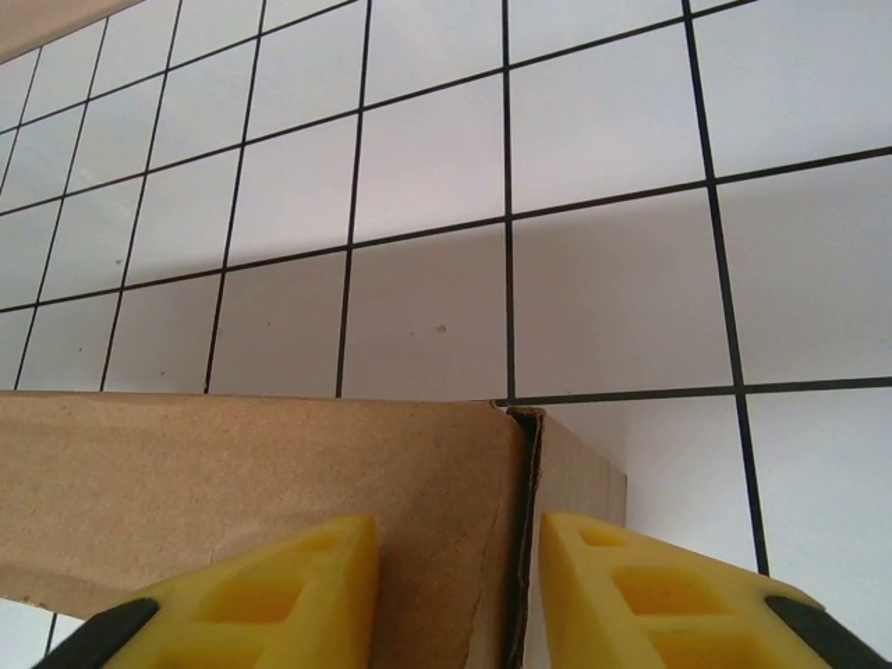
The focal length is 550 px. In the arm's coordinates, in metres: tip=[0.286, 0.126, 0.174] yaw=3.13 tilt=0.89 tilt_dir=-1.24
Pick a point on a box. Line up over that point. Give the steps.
Box: at (252, 488)
Where the gripper would land: (457, 543)
Error right in the image ≈ -0.045 m
Error up in the image ≈ 0.011 m
Image right, in the arm's axes = (cos(yaw), sin(yaw)) = (cos(3.13), sin(3.13)) = (-1.000, 0.012)
Image up, in the arm's axes = (-sin(yaw), cos(yaw)) = (-0.012, -1.000)
Move = error right × image right + error up × image up = -0.045 × (-1.000, 0.012) + 0.011 × (-0.012, -1.000) = (0.045, -0.012) m
Goal = tip + move = (0.286, 0.126) + (0.045, -0.012) = (0.331, 0.114) m
Distance to move = √(0.045² + (-0.012)²) = 0.047 m
Already lined up (within 0.02 m)? 0.047 ≥ 0.02, so no
